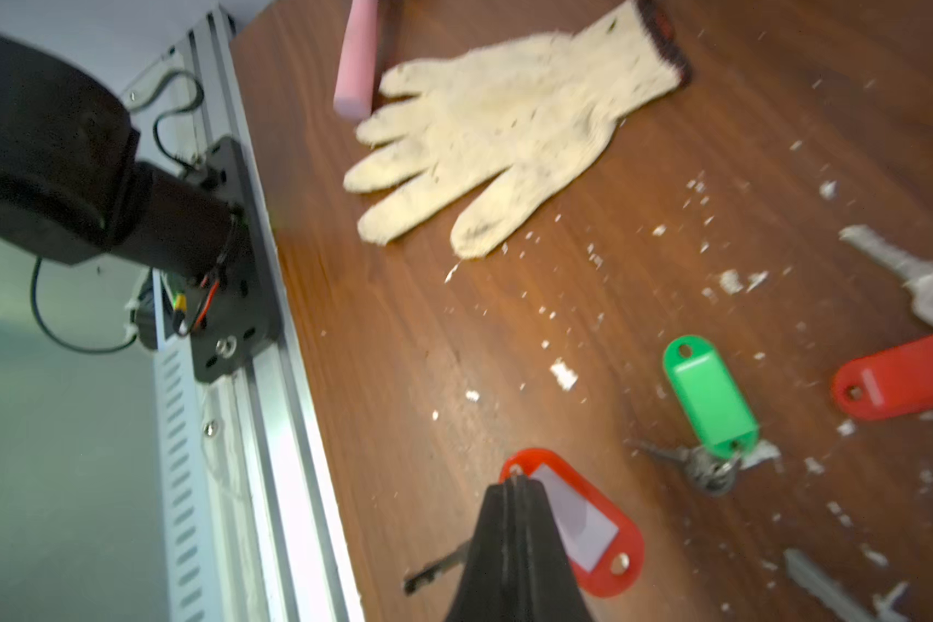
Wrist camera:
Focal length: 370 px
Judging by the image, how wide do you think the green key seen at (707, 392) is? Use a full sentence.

To grasp the green key seen at (707, 392), the gripper must open about 2.4 centimeters.

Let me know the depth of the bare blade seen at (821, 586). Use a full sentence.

Relative to the camera, the bare blade seen at (821, 586) sits at a depth of 13.2 centimeters.

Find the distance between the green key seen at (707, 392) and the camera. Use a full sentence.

The camera is separated from the green key seen at (707, 392) by 15.9 centimeters.

